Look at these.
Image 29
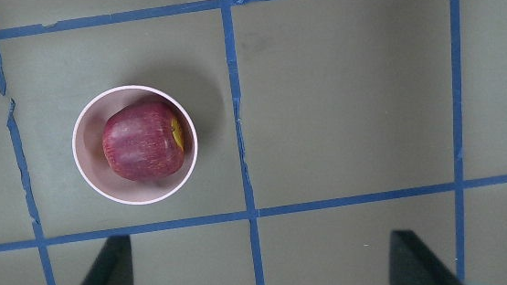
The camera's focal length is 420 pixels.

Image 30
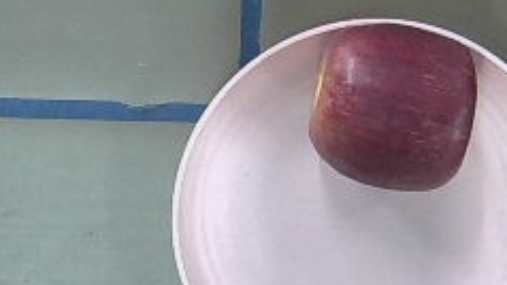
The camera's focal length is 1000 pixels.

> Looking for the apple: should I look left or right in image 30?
right
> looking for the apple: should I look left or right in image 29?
left
